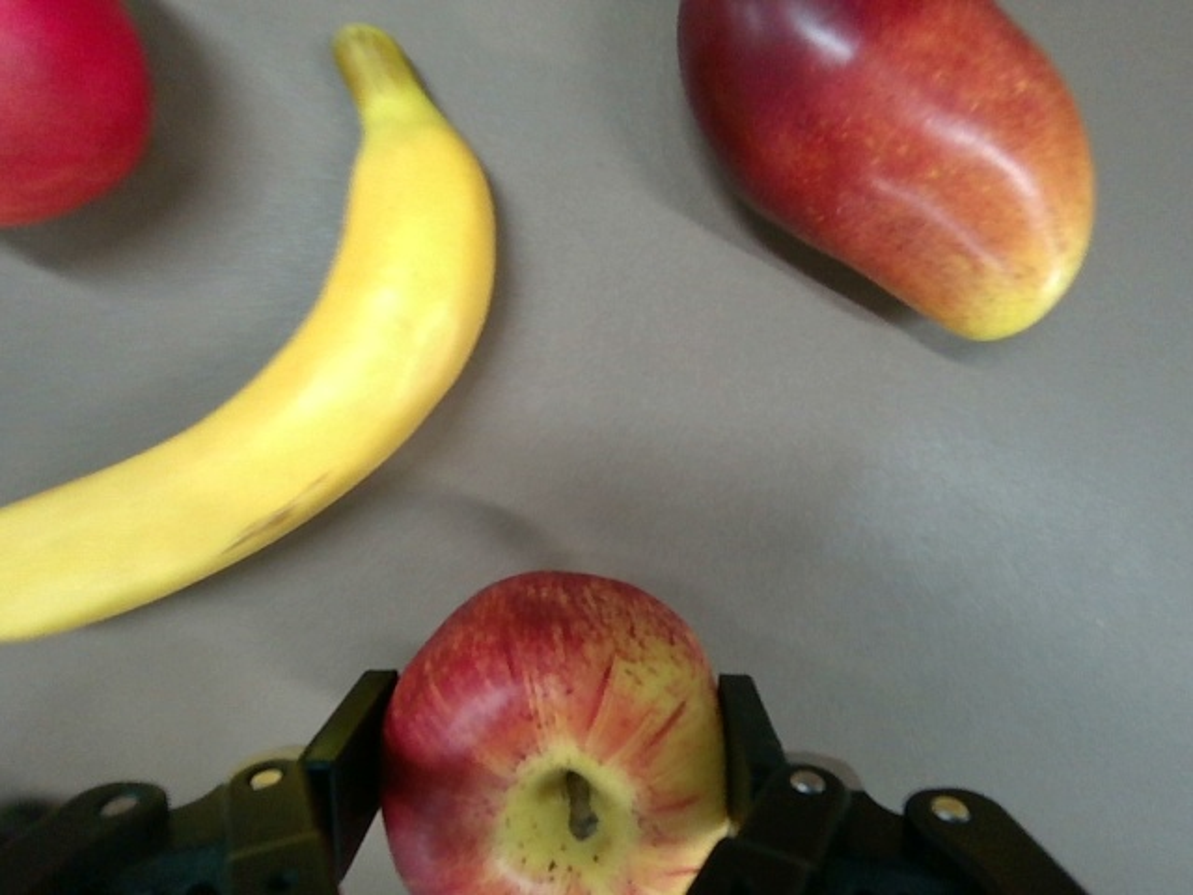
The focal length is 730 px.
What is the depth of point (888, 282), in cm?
18.2
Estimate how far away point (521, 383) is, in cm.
21.0
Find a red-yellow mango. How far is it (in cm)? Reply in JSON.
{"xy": [897, 151], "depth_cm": 15.7}
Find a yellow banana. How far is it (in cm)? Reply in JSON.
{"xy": [280, 429], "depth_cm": 17.1}
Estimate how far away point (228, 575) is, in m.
0.21
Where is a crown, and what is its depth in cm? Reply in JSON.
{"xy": [56, 92], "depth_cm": 14.9}
